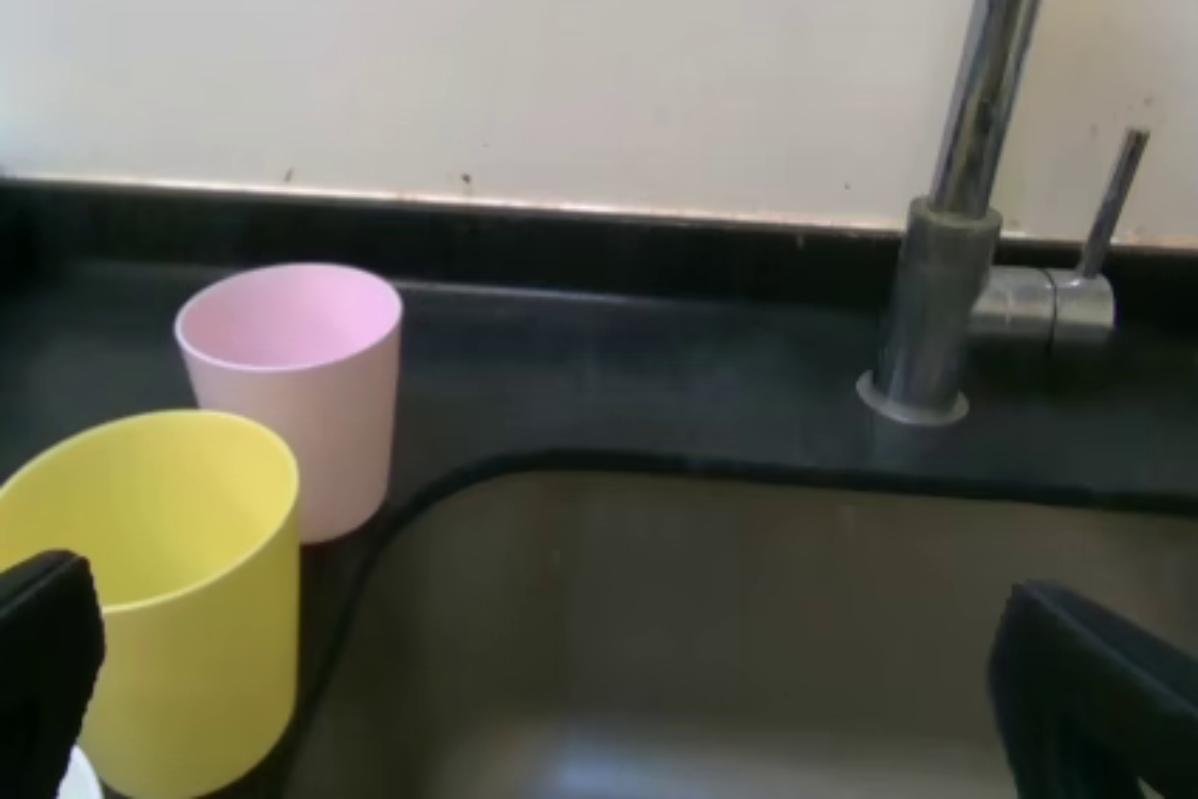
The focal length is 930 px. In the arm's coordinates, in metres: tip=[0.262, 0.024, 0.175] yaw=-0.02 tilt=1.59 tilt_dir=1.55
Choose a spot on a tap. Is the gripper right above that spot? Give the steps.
Tap: pixel (964, 295)
Spot straight below the gripper: below the picture
Gap right in the picture ≈ 0.163 m
Gap up in the picture ≈ 0.266 m
Picture right, in the arm's axes = (cos(yaw), sin(yaw)) = (cos(-0.02), sin(-0.02)) = (1.000, -0.020)
Picture up, in the arm's axes = (-sin(yaw), cos(yaw)) = (0.020, 1.000)
Move = gap right * picture right + gap up * picture up = 0.163 * (1.000, -0.020) + 0.266 * (0.020, 1.000) = (0.168, 0.263) m
New position = tip + move = (0.262, 0.024) + (0.168, 0.263) = (0.430, 0.287) m
Distance to move = sqrt(0.168^2 + 0.263^2) = 0.312 m
Lined up (within 0.02 m)? 0.312 >= 0.02, so no
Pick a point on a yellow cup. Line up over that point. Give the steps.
Yellow cup: pixel (159, 492)
Spot straight below the gripper: below the picture
Gap right in the picture ≈ -0.115 m
Gap up in the picture ≈ 0.129 m
Picture right, in the arm's axes = (cos(yaw), sin(yaw)) = (cos(-0.02), sin(-0.02)) = (1.000, -0.020)
Picture up, in the arm's axes = (-sin(yaw), cos(yaw)) = (0.020, 1.000)
Move = gap right * picture right + gap up * picture up = -0.115 * (1.000, -0.020) + 0.129 * (0.020, 1.000) = (-0.112, 0.131) m
New position = tip + move = (0.262, 0.024) + (-0.112, 0.131) = (0.150, 0.155) m
Distance to move = sqrt((-0.112)^2 + 0.131^2) = 0.172 m
Already lined up (within 0.02 m)? 0.172 >= 0.02, so no
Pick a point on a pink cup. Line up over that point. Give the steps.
Pink cup: pixel (292, 328)
Spot straight below the gripper: below the picture
Gap right in the picture ≈ -0.101 m
Gap up in the picture ≈ 0.221 m
Picture right, in the arm's axes = (cos(yaw), sin(yaw)) = (cos(-0.02), sin(-0.02)) = (1.000, -0.020)
Picture up, in the arm's axes = (-sin(yaw), cos(yaw)) = (0.020, 1.000)
Move = gap right * picture right + gap up * picture up = -0.101 * (1.000, -0.020) + 0.221 * (0.020, 1.000) = (-0.097, 0.223) m
New position = tip + move = (0.262, 0.024) + (-0.097, 0.223) = (0.165, 0.247) m
Distance to move = sqrt((-0.097)^2 + 0.223^2) = 0.243 m
Already lined up (within 0.02 m)? 0.243 >= 0.02, so no
